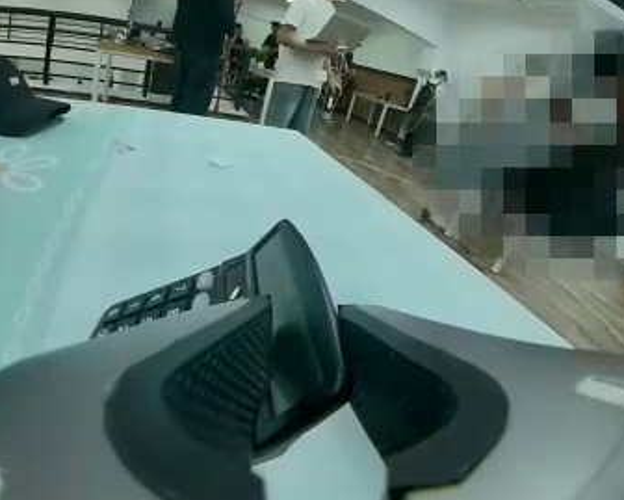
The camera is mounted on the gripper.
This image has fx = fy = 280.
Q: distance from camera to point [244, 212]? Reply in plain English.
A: Seen from the camera, point [244, 212] lies at a depth of 33.9 cm.
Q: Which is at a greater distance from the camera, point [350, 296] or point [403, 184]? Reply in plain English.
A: Measured from the camera, the farther of point [350, 296] and point [403, 184] is point [403, 184].
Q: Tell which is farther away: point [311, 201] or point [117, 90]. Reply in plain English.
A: When point [311, 201] and point [117, 90] are compared by camera distance, the farther is point [117, 90].
